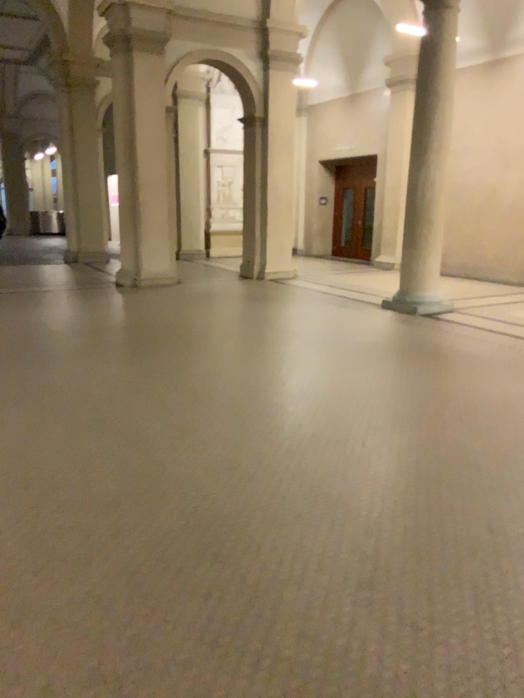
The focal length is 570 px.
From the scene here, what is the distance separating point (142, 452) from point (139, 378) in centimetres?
147

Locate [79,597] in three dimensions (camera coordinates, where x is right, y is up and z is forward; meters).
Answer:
(-0.70, -0.98, 2.19)

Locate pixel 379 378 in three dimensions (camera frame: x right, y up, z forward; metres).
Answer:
(1.03, -0.33, 4.96)

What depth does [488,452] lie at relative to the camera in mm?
3547

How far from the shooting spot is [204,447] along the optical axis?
3.57 metres

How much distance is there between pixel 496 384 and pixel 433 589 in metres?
2.98

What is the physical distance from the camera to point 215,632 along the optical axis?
2035mm

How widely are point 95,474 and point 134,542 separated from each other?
74cm

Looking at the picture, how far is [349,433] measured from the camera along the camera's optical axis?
3.81 metres

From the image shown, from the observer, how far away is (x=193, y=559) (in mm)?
2451

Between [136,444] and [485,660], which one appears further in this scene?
[136,444]

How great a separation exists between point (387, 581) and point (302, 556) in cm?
37

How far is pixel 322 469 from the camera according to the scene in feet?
10.8

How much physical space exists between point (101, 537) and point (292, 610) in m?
0.97

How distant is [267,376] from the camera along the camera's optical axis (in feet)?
16.3

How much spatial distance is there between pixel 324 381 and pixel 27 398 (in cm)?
239

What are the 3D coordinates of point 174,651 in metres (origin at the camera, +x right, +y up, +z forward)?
(-0.29, -1.06, 1.95)

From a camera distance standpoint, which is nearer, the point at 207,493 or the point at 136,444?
the point at 207,493

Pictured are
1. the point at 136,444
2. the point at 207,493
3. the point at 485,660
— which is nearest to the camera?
the point at 485,660

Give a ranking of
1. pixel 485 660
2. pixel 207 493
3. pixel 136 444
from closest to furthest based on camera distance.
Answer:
1. pixel 485 660
2. pixel 207 493
3. pixel 136 444

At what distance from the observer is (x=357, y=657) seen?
1.93 m

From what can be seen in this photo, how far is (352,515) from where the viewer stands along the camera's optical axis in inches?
111
